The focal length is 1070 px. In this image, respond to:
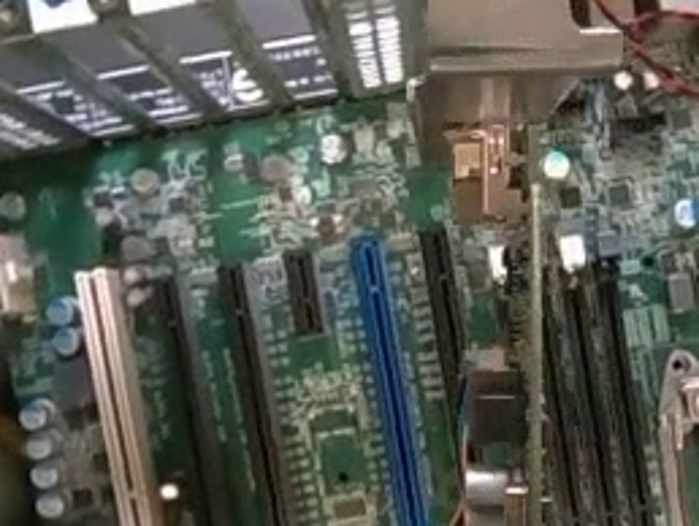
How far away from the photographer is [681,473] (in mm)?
312

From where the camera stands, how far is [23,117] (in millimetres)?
289

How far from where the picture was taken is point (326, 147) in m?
0.330

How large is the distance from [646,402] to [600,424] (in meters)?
0.016

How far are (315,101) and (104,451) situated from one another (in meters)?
0.125

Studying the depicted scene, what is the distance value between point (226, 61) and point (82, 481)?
0.460 ft

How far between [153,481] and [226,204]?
0.285 ft

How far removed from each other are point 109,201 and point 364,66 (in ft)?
0.311

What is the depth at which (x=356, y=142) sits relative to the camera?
0.331m

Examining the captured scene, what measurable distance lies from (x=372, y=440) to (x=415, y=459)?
0.015 metres

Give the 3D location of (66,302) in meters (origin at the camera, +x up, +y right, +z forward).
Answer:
(-0.013, -0.085, 0.328)

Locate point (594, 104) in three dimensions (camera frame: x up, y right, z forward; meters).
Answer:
(0.047, 0.073, 0.323)

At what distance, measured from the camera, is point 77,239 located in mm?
335

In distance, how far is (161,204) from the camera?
335 millimetres

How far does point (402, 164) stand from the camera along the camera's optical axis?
1.080 feet

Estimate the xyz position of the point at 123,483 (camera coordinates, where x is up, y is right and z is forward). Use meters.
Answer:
(-0.066, -0.067, 0.316)

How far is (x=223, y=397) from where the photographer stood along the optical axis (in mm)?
328

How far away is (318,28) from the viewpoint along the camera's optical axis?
25.5 centimetres
